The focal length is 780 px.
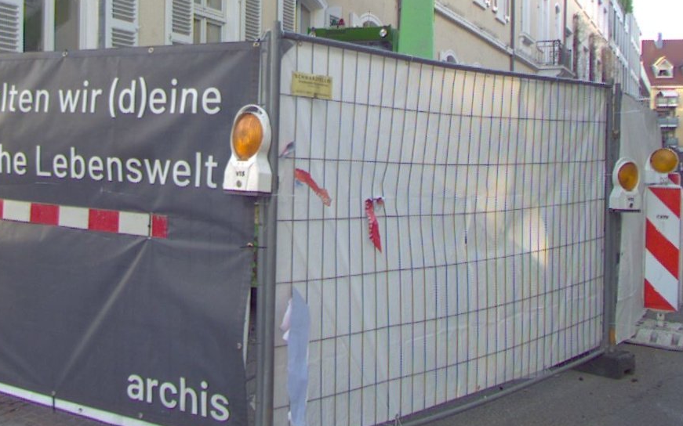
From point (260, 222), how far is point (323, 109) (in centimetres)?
59

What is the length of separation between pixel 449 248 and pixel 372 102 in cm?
100

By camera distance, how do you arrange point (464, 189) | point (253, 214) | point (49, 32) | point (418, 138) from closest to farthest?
1. point (253, 214)
2. point (418, 138)
3. point (464, 189)
4. point (49, 32)

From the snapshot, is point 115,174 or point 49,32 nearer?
point 115,174

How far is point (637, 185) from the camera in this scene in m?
5.95

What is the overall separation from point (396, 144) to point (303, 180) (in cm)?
72

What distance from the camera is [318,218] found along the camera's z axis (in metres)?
3.56

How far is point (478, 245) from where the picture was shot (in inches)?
184

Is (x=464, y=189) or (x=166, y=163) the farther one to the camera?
(x=464, y=189)

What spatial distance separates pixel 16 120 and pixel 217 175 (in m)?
1.27

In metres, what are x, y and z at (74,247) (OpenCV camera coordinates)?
(-1.33, 0.17, 3.77)

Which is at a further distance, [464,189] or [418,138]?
[464,189]

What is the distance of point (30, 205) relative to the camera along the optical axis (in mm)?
3914

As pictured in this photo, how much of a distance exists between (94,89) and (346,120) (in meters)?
1.24

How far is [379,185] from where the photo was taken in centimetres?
395

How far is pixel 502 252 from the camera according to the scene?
4.82 metres

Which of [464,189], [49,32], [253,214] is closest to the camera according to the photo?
[253,214]

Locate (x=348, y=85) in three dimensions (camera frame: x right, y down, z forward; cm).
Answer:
(3, -57, 366)

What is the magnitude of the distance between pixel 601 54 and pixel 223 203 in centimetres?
5321

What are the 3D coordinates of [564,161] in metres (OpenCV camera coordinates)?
(1.40, -0.33, 5.35)

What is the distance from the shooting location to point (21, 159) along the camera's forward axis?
387 centimetres

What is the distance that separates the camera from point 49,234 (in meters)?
3.85

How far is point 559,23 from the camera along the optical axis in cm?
3732
